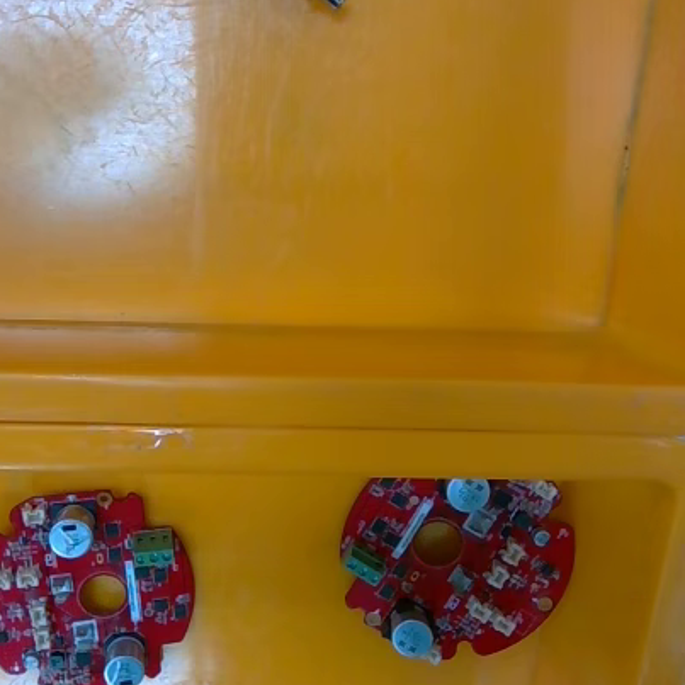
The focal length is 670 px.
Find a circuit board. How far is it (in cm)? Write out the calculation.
Pixel: (502, 565)
Endpoints: (348, 569), (569, 572)
Apparent size = sqrt((569 - 348)**2 + (572 - 569)**2) = 221 px
Actual size ~ 8.8 cm
Depth = focal length * actual size / apparent size = 670 * 8.8 / 221 = 26.7 cm
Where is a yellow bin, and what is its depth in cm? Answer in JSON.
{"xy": [196, 233], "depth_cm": 24.1}
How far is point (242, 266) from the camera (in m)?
0.24
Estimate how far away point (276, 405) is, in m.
0.19
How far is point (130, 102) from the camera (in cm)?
22.9
